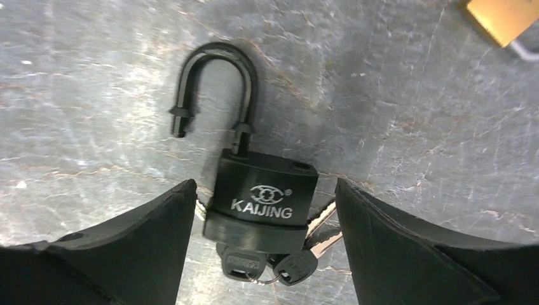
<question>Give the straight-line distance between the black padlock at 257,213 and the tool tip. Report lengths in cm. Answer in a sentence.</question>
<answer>The separation between the fingertips and the black padlock at 257,213 measures 1.6 centimetres.</answer>
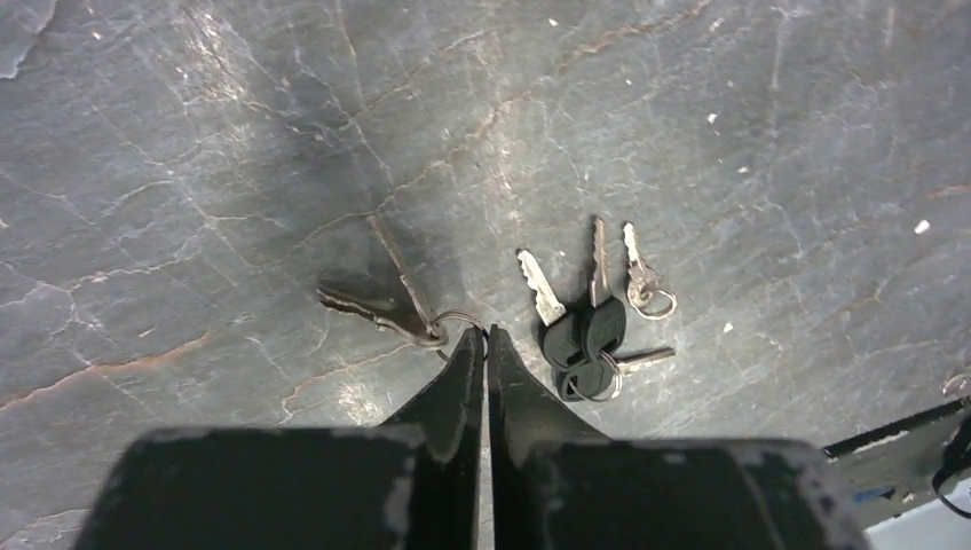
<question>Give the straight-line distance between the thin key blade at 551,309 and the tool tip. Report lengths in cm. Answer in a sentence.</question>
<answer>The separation between the fingertips and the thin key blade at 551,309 measures 3.4 centimetres.</answer>
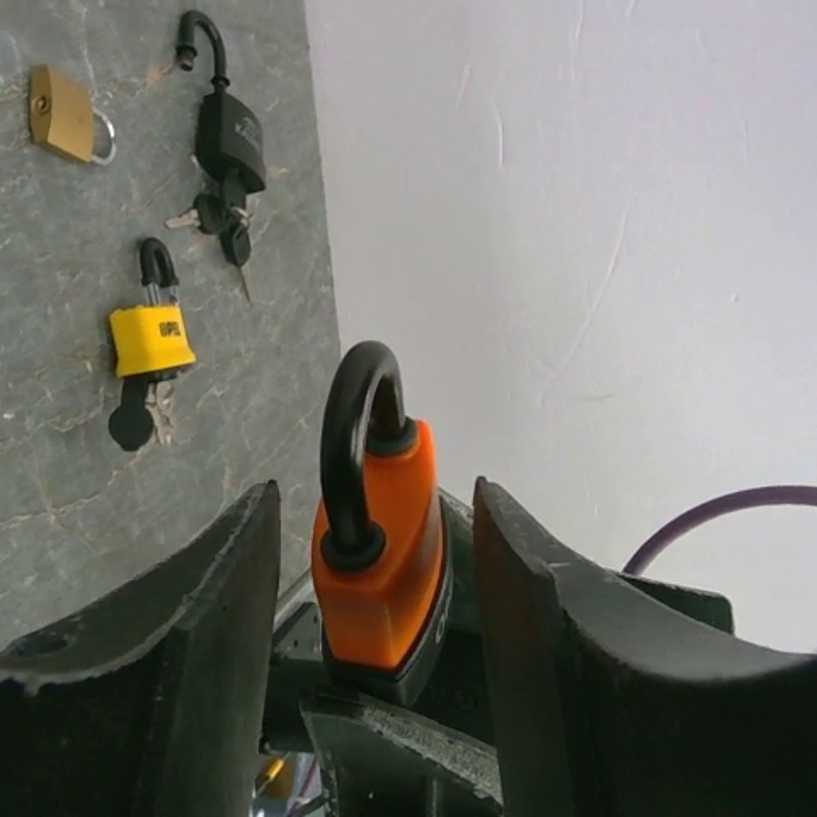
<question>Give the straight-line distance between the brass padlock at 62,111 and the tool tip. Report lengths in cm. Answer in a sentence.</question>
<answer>The separation between the fingertips and the brass padlock at 62,111 measures 29.8 centimetres.</answer>
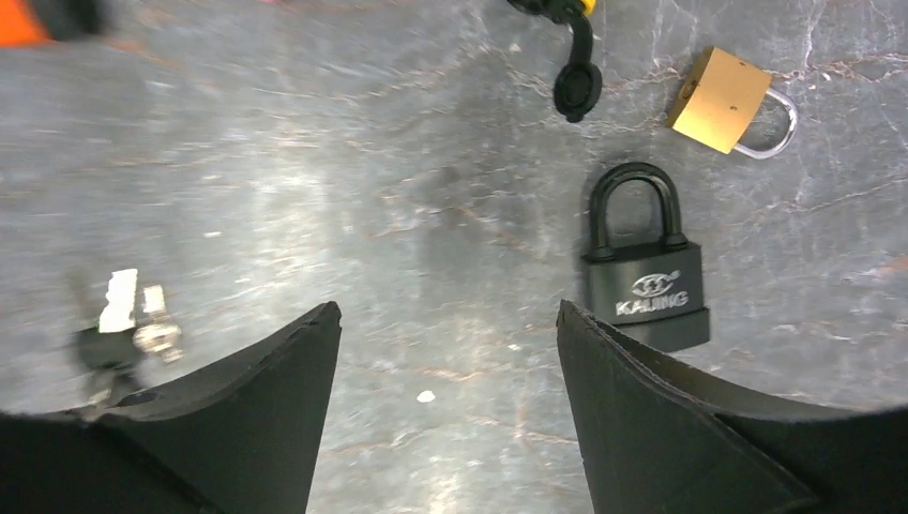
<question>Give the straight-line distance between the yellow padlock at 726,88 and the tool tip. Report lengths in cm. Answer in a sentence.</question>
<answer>The separation between the fingertips and the yellow padlock at 726,88 measures 15.7 centimetres.</answer>
